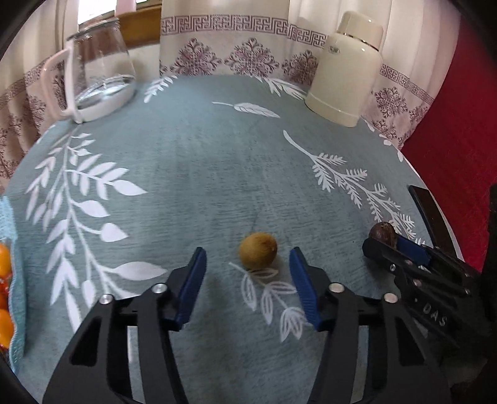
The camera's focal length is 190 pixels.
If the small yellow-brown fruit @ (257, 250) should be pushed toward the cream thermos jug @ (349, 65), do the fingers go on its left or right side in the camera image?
Left.
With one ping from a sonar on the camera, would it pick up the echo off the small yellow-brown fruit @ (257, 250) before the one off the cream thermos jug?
Yes.
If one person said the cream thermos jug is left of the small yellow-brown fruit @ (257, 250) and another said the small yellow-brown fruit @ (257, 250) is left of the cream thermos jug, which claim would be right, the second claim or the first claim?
The second claim.
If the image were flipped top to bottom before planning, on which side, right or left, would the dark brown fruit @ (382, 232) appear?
Right.
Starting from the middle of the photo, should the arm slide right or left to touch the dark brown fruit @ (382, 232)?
Right.
